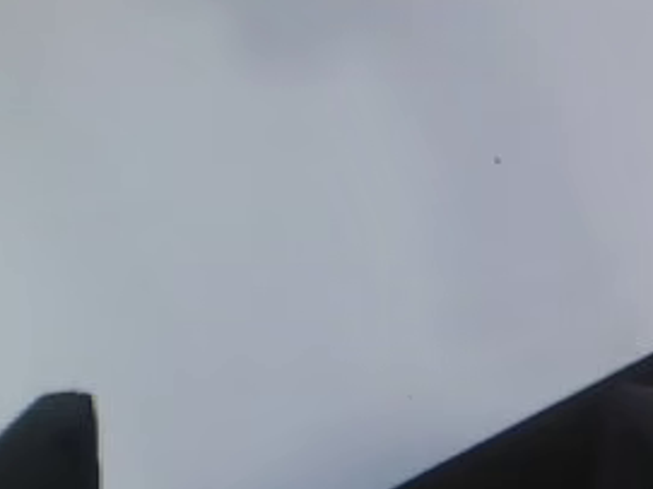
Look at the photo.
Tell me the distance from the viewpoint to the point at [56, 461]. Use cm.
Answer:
~10.3 centimetres
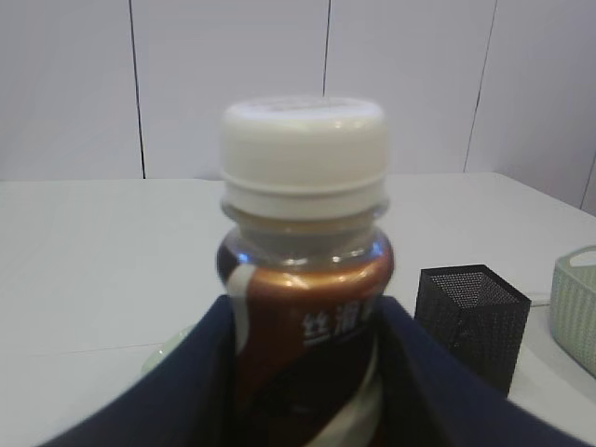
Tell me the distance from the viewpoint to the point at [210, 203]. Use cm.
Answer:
~90.1 centimetres
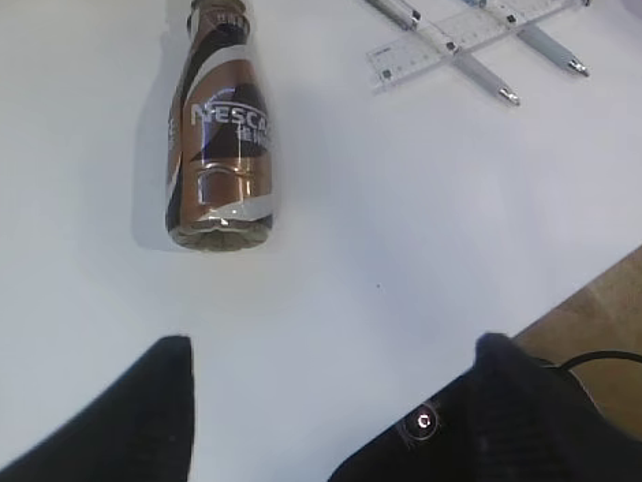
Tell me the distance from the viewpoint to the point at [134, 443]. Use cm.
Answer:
~8.8 centimetres
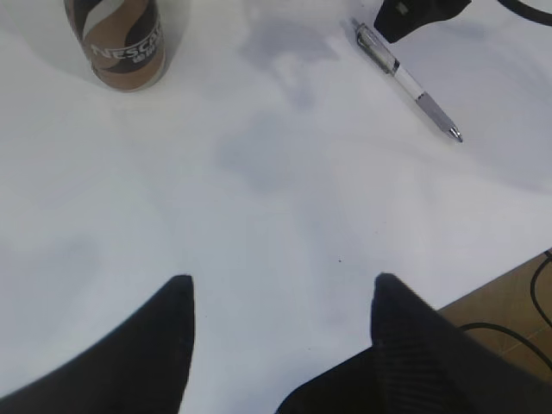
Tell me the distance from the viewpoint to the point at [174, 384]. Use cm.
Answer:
~9.9 centimetres
